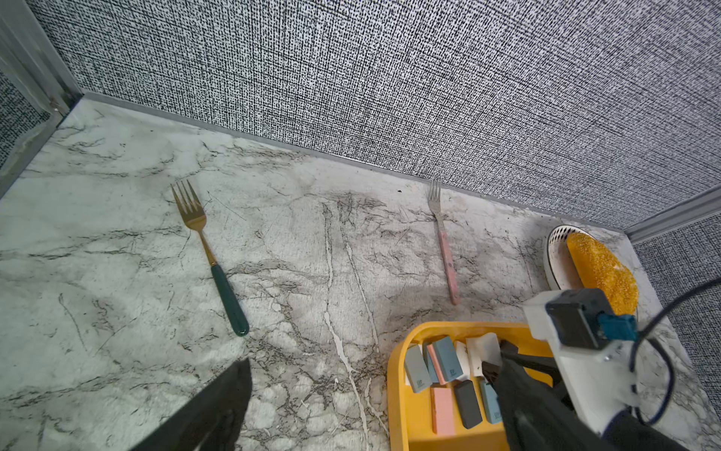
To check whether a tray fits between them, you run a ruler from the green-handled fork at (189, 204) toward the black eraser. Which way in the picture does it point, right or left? right
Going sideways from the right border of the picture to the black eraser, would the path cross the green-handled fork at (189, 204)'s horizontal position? no
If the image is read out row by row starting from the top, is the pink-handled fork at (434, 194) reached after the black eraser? no
